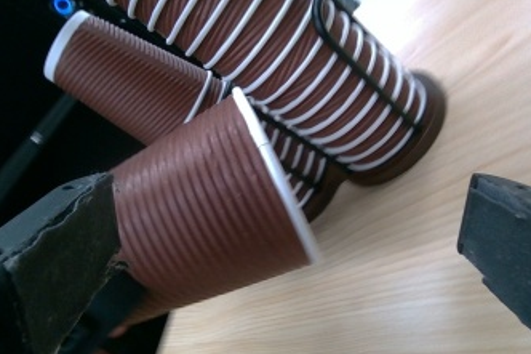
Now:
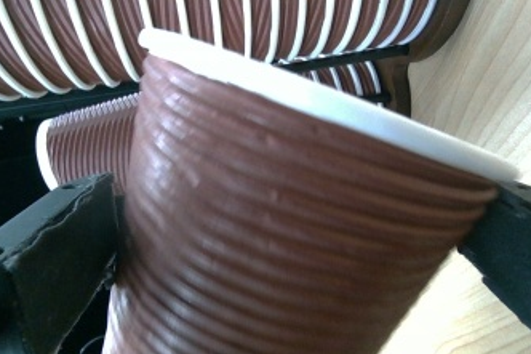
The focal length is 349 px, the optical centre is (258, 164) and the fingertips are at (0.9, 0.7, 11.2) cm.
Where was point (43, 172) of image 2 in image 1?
[52, 51]
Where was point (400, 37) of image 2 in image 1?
[355, 163]
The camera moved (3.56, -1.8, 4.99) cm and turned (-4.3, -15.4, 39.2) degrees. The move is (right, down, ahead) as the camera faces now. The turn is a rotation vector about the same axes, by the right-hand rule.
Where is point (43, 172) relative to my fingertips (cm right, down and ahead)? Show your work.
Same point in image 1: (52, 51)
Lens distortion: small
Corrected for the turn = (52, 51) rotated by (4.3, 15.4, -39.2) degrees = (127, 150)
Disparity in x = 127 - 43 = 84 px
Pixels from centre = 127 - 258 = -131 px
Depth = (focal length * move right - pixels from centre * move ahead) / disparity = (349 * 3.56 - (-131) * 4.99) / 84 = (1242.44 - (-653.69)) / 84 = 1896.13 / 84 = 22.6 cm
Right of the camera = (x - centre x) * depth / focal length = (43 - 258) * 22.6 / 349 = -13.9 cm
Down from the camera = (y - centre y) * depth / focal length = (172 - 164) * 22.6 / 349 = 0.5 cm
From the fingertips = (right, down, depth) - fingertips = (-13.9, 0.5, 22.6) - (0.9, 0.7, 11.2) = (-14.8, -0.2, 11.4) cm
If I closed now, would that point be between the fingertips? no
